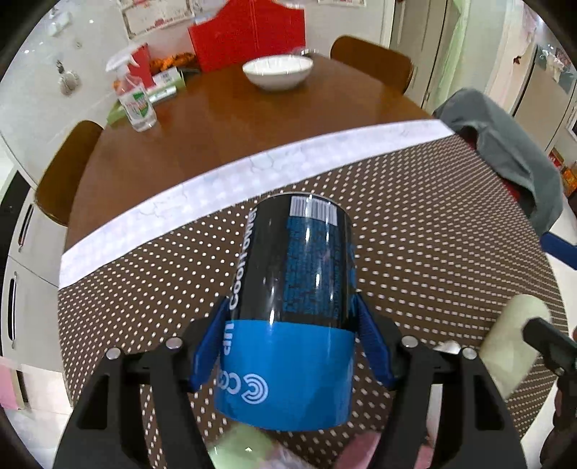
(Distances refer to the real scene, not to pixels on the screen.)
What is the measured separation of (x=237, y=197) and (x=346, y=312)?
211 mm

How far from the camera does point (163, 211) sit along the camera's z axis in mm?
263

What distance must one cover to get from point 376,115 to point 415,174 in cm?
17.1

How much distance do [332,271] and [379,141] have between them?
1.001 ft

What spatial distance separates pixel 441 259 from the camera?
21.5 cm

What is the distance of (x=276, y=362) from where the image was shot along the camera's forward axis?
0.078 meters

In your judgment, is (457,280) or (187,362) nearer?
(187,362)

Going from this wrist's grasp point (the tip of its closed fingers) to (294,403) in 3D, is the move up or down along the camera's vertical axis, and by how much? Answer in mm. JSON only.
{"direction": "down", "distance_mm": 30}

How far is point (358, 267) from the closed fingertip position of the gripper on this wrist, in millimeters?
110

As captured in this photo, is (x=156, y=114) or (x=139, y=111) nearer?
(x=139, y=111)

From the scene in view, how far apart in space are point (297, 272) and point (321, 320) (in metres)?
0.023

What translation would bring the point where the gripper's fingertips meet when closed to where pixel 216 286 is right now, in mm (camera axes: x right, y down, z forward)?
(-74, 11, 81)

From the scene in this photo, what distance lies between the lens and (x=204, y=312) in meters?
0.198

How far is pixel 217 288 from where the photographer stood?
21.1cm

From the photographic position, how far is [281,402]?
0.236ft

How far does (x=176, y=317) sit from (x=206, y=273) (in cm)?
5.8

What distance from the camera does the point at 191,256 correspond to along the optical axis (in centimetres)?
22.9

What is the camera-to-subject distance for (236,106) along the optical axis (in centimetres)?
39.7

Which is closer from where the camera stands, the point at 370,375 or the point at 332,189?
the point at 370,375

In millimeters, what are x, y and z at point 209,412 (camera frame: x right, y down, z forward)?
(-75, 157, 149)

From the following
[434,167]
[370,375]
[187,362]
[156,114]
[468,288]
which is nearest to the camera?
[187,362]

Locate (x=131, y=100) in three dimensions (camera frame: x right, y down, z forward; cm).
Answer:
(-35.7, -31.5, 32.3)

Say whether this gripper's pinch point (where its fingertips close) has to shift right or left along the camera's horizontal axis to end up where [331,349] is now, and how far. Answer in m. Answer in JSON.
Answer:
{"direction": "right", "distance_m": 0.017}

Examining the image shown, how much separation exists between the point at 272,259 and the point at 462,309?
0.227 meters

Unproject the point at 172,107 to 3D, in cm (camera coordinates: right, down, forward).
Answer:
(-30.7, -34.9, 44.0)

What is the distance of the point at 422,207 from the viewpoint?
0.250m

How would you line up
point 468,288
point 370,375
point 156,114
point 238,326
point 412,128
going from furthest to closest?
point 156,114 > point 412,128 > point 468,288 > point 370,375 > point 238,326
